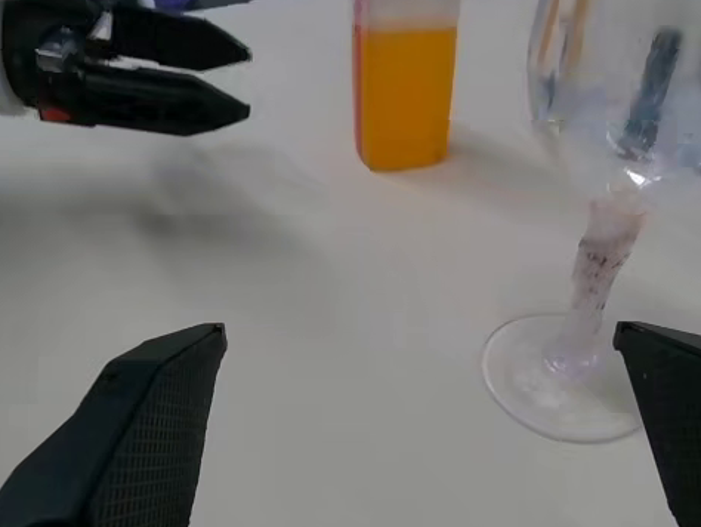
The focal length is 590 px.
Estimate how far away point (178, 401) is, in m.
0.081
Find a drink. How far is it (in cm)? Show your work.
Position in the image: (404, 67)
Endpoints: (405, 30), (405, 168)
Size in the image = 168 - 30 = 138 px
Real size ≈ 8.1 cm
Distance from the camera = focal length × real size / size in the image = 590 × 8.1 / 138 = 34.6 cm
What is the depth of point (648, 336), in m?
0.094
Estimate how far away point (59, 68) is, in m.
0.252
